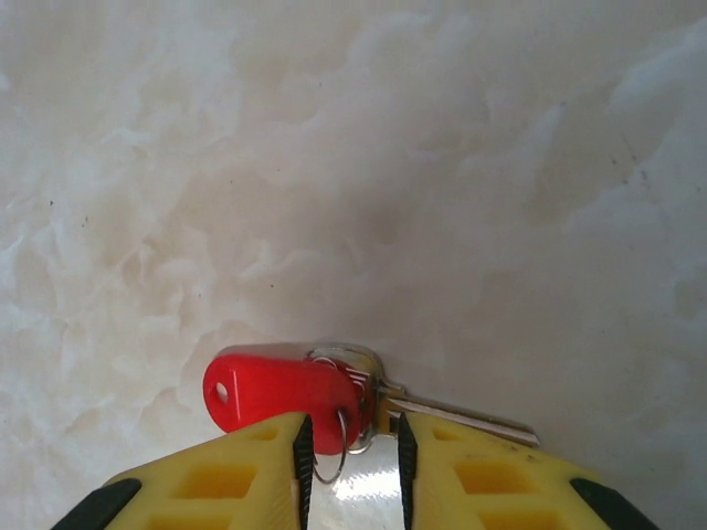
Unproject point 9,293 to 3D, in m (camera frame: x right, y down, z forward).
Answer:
(-0.125, 0.009, 0.156)

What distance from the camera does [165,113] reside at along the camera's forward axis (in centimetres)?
11.6

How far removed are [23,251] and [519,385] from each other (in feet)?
0.535

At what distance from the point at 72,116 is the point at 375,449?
0.430 feet

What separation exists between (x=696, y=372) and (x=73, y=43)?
174 millimetres

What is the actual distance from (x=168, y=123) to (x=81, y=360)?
85 mm

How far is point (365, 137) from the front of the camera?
94 mm

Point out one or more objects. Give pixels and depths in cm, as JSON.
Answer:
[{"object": "key", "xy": [276, 392], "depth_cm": 10.5}]

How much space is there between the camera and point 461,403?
0.092m

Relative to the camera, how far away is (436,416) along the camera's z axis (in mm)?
86

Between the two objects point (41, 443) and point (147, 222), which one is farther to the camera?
point (41, 443)

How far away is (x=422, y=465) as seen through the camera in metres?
0.072

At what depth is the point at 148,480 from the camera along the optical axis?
6.4 cm

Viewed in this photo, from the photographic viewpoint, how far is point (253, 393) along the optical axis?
0.109m

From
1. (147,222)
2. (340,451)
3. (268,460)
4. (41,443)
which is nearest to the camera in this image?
(268,460)

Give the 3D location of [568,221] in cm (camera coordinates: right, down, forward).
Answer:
(4.0, -0.9, 8.0)

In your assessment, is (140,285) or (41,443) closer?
(140,285)

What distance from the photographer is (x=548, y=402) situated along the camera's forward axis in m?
0.085
